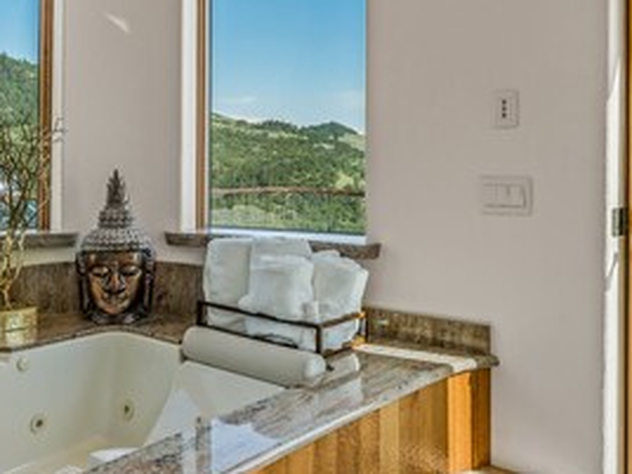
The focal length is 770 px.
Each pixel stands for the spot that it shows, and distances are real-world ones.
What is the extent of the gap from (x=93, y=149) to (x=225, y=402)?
1296 millimetres

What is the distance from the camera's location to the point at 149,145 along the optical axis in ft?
9.69

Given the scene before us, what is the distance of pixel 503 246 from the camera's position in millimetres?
2312

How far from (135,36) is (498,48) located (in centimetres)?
144

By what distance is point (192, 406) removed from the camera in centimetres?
231

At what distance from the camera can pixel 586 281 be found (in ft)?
7.19

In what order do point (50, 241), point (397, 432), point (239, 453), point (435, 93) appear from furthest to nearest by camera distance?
point (50, 241) → point (435, 93) → point (397, 432) → point (239, 453)

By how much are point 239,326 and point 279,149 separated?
800 millimetres

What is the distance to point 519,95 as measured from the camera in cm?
224

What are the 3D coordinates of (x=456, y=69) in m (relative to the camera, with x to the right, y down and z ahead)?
(0.42, -0.51, 2.33)

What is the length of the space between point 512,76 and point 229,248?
3.26 feet

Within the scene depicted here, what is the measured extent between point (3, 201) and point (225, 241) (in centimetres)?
84

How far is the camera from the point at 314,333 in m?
2.20

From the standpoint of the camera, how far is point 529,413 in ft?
7.64

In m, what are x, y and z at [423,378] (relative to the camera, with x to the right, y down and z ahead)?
(0.27, 0.36, 2.11)

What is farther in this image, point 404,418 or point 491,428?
point 491,428

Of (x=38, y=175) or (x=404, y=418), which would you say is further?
(x=38, y=175)

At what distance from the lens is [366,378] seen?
6.81ft

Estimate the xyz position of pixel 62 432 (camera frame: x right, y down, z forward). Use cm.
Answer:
(-81, 61, 247)

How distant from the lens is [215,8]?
295cm

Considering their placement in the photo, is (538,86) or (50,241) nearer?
(538,86)

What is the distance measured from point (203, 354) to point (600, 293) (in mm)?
1118

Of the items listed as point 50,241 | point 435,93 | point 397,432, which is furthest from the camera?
point 50,241
